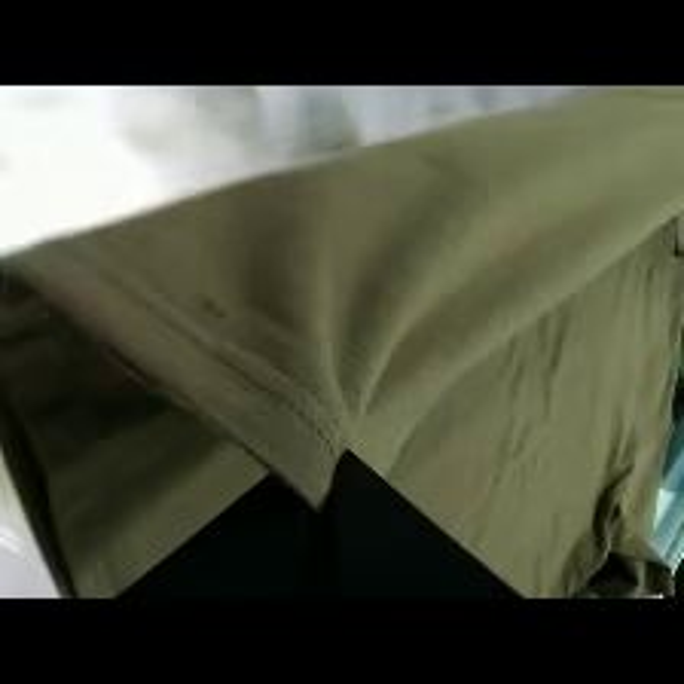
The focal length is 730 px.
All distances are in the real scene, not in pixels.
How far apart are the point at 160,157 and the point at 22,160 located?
5.3 centimetres

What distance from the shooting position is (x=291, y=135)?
31.9 cm

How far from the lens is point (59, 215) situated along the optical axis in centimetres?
24.6

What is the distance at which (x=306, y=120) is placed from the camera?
32.6cm

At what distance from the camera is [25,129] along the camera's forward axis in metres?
0.23

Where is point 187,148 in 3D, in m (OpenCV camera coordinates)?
(-0.050, -0.079, 0.281)

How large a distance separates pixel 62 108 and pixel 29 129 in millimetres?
14

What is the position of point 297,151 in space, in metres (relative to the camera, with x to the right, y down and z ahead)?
(-0.009, -0.090, 0.324)

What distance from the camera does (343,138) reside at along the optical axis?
0.34 m

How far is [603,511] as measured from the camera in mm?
593

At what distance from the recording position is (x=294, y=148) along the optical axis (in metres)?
0.32

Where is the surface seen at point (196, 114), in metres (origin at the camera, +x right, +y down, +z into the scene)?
(-0.047, -0.092, 0.282)

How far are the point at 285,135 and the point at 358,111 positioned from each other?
5.2cm

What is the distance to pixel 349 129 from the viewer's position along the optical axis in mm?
347

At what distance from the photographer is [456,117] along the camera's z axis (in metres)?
0.41

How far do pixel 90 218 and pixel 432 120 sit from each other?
0.708 feet

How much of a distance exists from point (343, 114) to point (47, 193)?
15.5 centimetres

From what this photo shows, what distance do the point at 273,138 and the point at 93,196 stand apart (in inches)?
3.56
